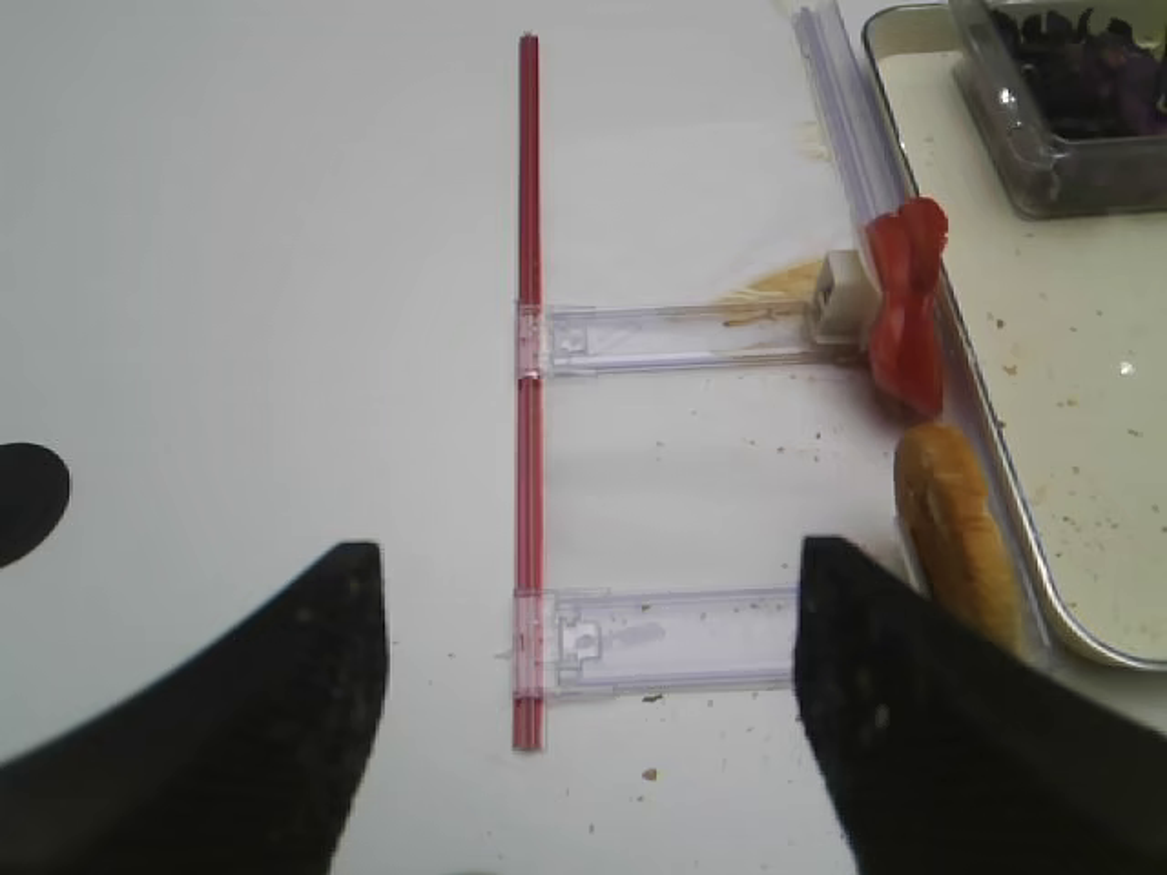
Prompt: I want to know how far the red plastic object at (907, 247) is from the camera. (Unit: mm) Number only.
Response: 360

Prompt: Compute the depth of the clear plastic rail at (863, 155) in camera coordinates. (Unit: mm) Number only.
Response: 463

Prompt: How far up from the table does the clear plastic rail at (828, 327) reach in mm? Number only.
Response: 45

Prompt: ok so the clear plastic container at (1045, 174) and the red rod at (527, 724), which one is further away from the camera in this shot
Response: clear plastic container

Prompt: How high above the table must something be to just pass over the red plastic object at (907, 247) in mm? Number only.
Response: 59

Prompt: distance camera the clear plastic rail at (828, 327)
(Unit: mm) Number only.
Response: 386

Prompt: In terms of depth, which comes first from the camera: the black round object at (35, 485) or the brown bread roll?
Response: brown bread roll

